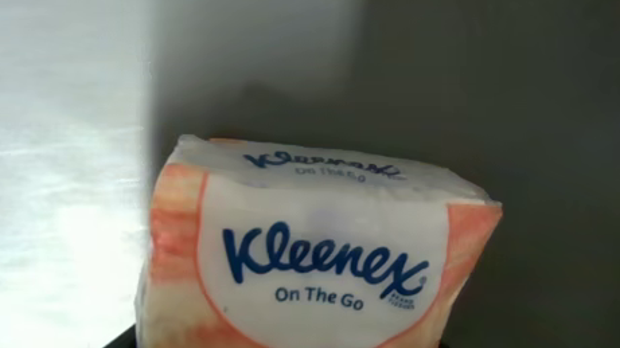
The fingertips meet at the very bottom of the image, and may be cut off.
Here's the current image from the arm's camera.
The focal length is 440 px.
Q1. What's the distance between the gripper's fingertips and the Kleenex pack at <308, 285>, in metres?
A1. 0.039

